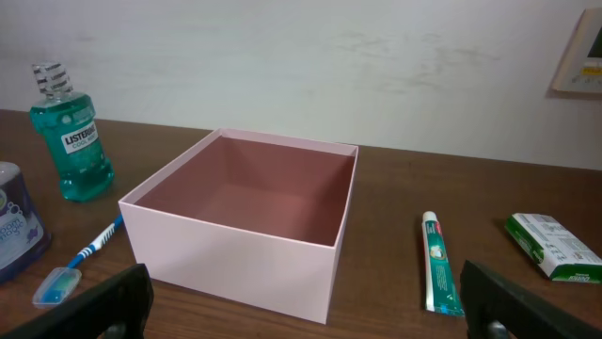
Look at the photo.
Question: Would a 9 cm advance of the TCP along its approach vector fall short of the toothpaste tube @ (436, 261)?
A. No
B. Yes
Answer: B

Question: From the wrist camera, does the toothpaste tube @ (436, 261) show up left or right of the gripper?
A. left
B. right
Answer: B

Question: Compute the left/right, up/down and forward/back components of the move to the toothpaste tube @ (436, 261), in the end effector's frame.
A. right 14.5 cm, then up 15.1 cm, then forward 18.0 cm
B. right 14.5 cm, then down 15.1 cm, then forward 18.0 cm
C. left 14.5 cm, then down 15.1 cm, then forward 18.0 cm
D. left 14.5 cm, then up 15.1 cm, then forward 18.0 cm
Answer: B

